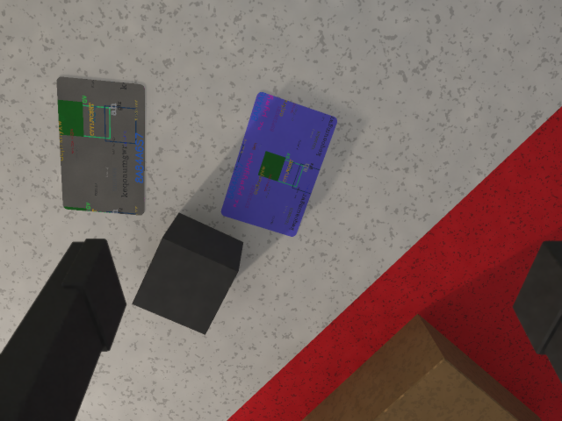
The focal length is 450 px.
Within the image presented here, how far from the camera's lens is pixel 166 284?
26.9 centimetres

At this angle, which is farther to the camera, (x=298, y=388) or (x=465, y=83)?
(x=298, y=388)

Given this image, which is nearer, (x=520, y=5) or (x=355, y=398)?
(x=520, y=5)

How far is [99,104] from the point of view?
11.18 inches

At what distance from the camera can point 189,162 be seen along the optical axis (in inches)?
11.68

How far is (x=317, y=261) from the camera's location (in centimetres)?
31.9

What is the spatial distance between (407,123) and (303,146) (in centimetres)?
6.9

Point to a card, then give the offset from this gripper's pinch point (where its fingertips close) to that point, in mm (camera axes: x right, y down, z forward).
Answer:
(277, 164), offset (-13, -47, 178)

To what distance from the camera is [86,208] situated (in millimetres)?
304

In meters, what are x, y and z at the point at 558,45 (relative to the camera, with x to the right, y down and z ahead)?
(0.171, -0.102, 0.279)

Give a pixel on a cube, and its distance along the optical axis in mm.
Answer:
(190, 274), 267 mm

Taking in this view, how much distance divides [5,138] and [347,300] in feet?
0.833

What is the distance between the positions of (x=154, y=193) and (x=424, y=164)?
181 millimetres

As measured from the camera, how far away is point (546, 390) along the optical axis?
1.169 ft

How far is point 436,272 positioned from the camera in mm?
324

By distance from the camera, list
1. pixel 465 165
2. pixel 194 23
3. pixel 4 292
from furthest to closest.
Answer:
pixel 4 292
pixel 465 165
pixel 194 23

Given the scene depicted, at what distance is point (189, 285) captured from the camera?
0.884ft

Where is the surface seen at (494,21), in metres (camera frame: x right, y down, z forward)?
(0.130, -0.115, 0.275)
